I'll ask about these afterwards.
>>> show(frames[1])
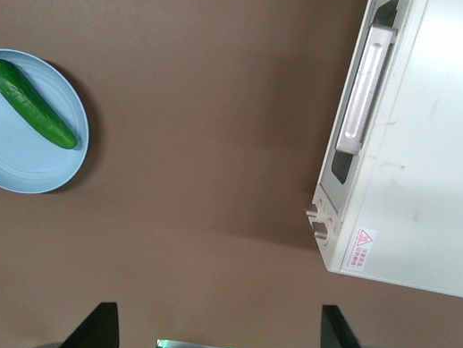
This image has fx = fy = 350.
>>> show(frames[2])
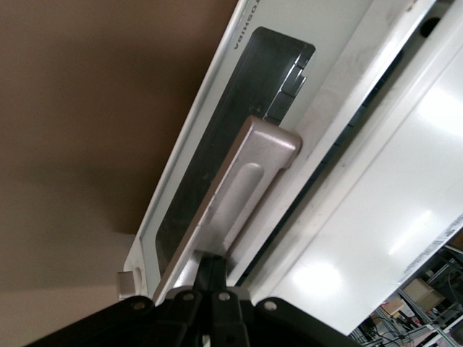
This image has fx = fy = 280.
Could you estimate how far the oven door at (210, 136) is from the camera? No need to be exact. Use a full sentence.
The oven door at (210, 136) has a depth from the camera of 240mm.
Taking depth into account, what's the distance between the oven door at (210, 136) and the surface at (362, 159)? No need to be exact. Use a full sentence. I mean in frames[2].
Measured point to point, the oven door at (210, 136) and the surface at (362, 159) are 141mm apart.
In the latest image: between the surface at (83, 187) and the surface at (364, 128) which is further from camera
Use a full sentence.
Of the surface at (83, 187) and the surface at (364, 128), the one with the larger depth is the surface at (83, 187).
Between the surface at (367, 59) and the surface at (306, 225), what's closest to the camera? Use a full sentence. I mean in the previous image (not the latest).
Comparing how far the surface at (367, 59) and the surface at (306, 225) are from the camera, the nearer is the surface at (367, 59).
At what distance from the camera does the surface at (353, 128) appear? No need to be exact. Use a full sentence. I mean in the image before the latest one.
From where the picture was taken, the surface at (353, 128) is about 374mm away.
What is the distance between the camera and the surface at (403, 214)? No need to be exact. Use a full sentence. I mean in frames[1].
The distance from the camera to the surface at (403, 214) is 378mm.
